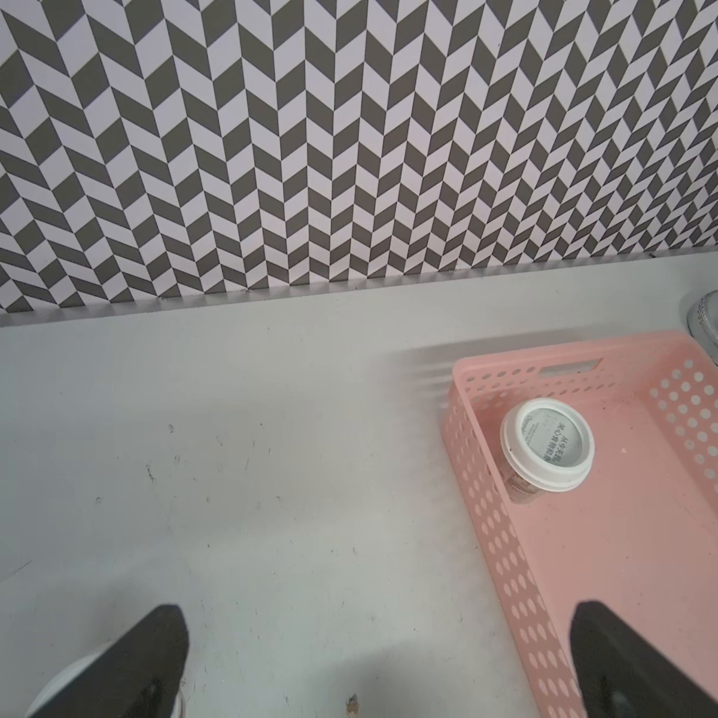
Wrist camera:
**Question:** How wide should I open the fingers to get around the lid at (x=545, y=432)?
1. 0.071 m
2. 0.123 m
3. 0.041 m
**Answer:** 1

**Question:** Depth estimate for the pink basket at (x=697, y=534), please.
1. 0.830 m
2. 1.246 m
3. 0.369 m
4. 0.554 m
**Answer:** 3

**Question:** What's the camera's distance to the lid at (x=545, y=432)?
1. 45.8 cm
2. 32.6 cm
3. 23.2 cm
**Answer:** 2

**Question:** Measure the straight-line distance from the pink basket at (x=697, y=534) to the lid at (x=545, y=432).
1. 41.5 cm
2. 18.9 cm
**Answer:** 2

